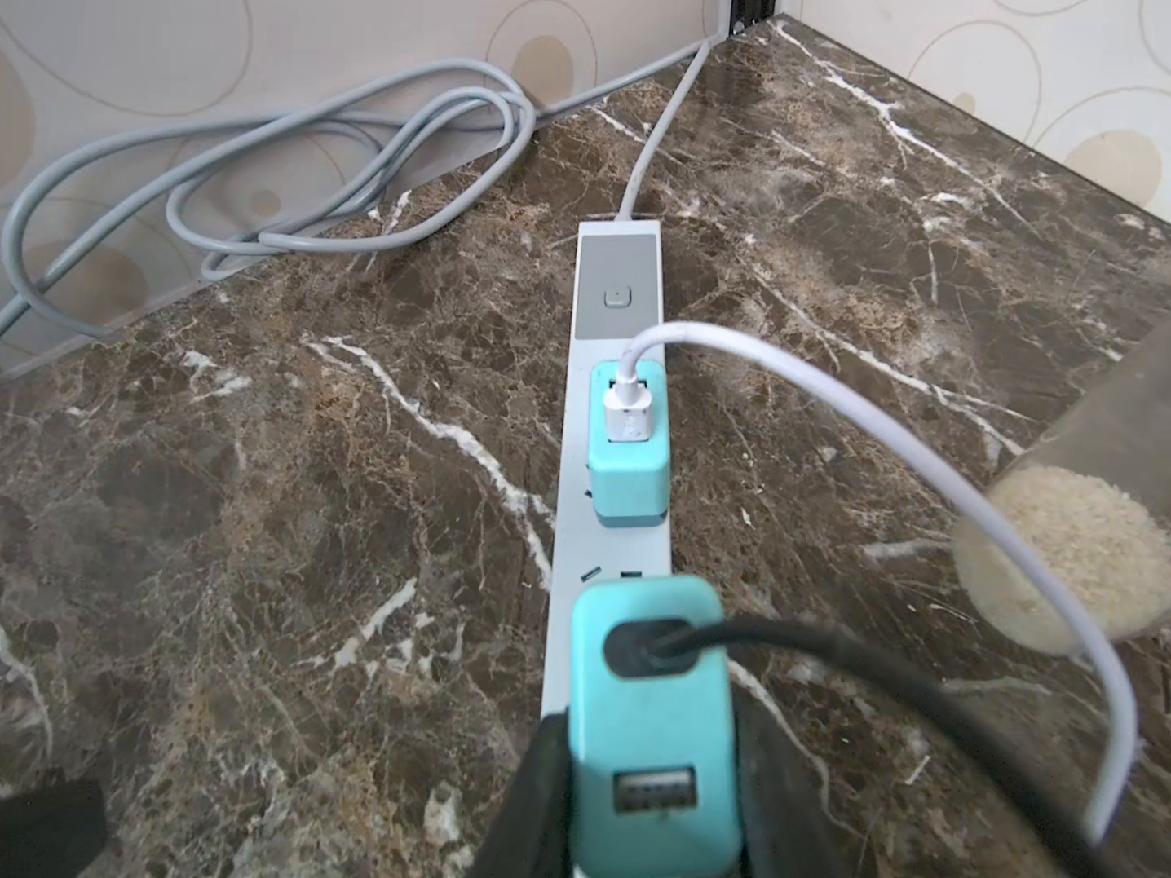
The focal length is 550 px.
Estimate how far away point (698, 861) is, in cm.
7.8
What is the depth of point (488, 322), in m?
0.295
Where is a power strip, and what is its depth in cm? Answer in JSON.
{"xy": [617, 302], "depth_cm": 25.6}
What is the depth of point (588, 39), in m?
0.447
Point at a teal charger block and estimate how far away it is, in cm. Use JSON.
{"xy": [655, 724], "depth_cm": 8.3}
